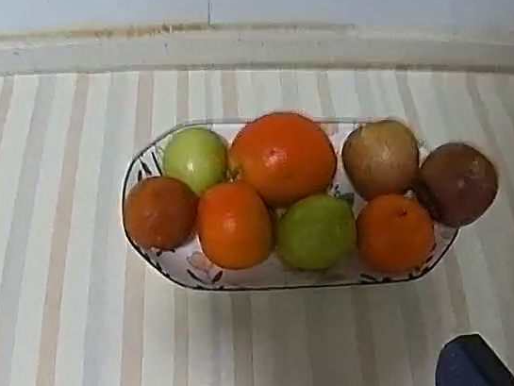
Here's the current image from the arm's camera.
- the green apple located at [315, 232] grasp width: 5.7 cm
- the plate z-depth: 42.4 cm
- the plate located at [184, 266] to the green apple located at [315, 232] dist: 10.0 cm
- measured depth of the green apple located at [315, 232]: 39.3 cm
